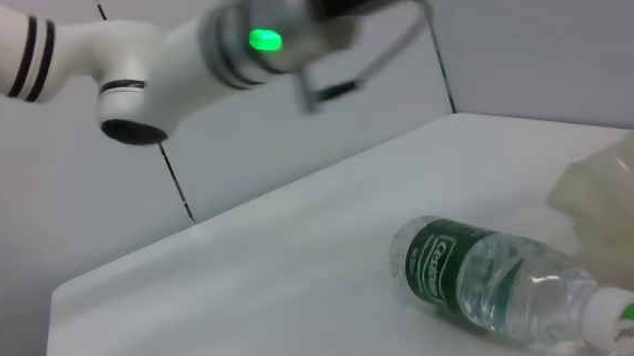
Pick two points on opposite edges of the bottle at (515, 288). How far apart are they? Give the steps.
Actual size ~ 5.9 cm
Edges: (499, 333), (533, 241)
Apparent size = sqrt((533 - 499)**2 + (333 - 241)**2) = 98 px
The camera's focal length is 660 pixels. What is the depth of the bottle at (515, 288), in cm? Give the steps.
Depth = focal length * actual size / apparent size = 660 * 5.9 / 98 = 39.7 cm
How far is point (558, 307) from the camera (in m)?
0.37
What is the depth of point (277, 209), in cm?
82.8
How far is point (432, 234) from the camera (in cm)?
44.8
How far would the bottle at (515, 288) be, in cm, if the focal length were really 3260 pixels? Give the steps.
Depth = focal length * actual size / apparent size = 3260 * 5.9 / 98 = 196.3 cm
